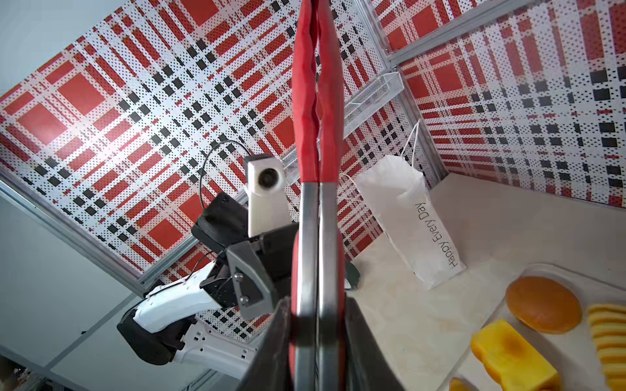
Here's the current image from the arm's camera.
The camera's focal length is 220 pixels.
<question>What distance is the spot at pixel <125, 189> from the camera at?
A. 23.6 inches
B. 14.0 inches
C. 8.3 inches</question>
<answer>A.</answer>
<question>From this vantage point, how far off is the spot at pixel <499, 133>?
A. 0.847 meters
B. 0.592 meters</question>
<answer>B.</answer>
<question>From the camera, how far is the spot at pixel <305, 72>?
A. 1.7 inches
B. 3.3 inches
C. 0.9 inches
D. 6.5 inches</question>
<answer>B.</answer>
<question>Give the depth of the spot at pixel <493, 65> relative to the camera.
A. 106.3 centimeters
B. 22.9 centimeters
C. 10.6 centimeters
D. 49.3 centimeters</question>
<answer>D.</answer>
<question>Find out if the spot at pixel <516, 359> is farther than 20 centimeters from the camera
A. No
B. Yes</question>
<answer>B.</answer>
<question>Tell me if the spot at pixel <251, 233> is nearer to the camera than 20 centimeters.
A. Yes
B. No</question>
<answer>B.</answer>
